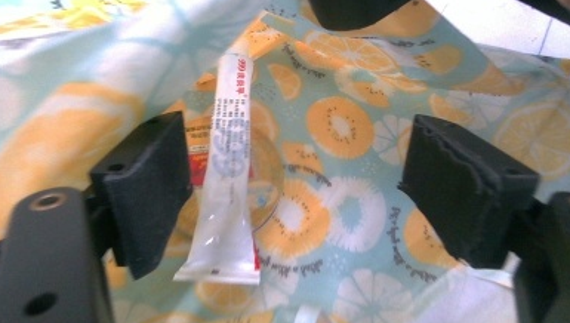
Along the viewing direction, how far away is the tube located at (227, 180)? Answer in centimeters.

around 14.8cm

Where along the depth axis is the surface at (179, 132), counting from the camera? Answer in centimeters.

around 10.5cm

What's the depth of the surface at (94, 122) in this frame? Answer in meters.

around 0.093m

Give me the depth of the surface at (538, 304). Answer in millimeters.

around 66mm

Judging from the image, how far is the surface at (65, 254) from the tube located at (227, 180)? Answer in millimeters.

around 94mm

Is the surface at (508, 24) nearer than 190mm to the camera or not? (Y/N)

N

